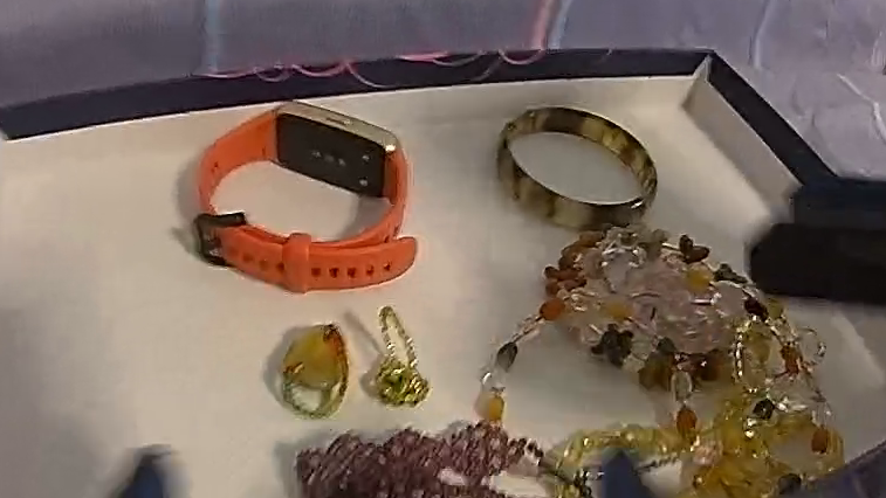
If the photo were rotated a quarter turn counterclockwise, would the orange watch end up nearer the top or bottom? Bottom
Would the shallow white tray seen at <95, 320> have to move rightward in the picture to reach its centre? Yes
